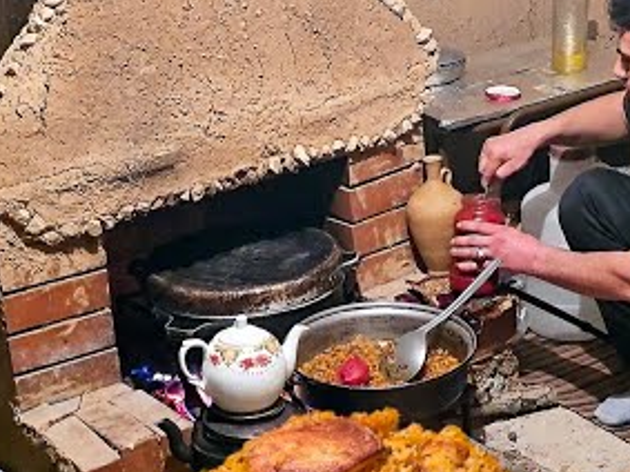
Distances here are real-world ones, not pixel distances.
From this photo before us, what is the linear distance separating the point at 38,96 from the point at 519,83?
5.20 ft

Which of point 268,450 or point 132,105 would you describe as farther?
point 132,105

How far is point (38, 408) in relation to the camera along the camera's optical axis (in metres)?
3.27

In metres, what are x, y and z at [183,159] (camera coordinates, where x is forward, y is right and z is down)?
(3.31, -0.34, -0.20)

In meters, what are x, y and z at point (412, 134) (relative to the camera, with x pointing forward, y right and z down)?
(3.71, 0.29, -0.30)

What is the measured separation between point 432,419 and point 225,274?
2.33 feet

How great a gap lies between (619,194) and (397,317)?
0.84 meters

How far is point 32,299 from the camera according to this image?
3186mm

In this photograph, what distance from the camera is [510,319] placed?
340 centimetres

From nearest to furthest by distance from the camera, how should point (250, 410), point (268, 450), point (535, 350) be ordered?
point (268, 450)
point (250, 410)
point (535, 350)

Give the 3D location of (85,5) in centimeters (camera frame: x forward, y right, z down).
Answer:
(302, -53, -53)

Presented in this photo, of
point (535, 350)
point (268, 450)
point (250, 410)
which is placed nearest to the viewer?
point (268, 450)

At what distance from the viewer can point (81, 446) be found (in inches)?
122

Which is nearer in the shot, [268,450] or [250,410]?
[268,450]

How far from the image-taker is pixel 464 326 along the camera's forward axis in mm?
3079

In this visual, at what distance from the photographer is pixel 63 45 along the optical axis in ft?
9.92

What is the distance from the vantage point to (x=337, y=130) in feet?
11.6

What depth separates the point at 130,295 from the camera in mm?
3591

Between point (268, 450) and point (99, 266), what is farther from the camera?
point (99, 266)

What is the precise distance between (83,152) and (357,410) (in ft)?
3.06

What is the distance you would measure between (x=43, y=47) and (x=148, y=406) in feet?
3.05

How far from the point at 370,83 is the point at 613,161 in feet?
2.58

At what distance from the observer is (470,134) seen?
12.6 ft
